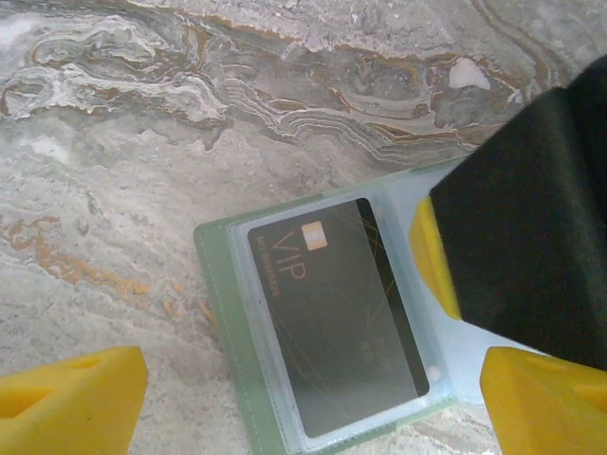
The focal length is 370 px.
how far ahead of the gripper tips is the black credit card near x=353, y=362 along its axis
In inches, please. 1.7 inches.
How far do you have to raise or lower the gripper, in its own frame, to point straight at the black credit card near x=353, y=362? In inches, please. Down by 1.6 inches.
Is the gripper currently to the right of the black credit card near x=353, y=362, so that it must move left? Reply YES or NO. NO.
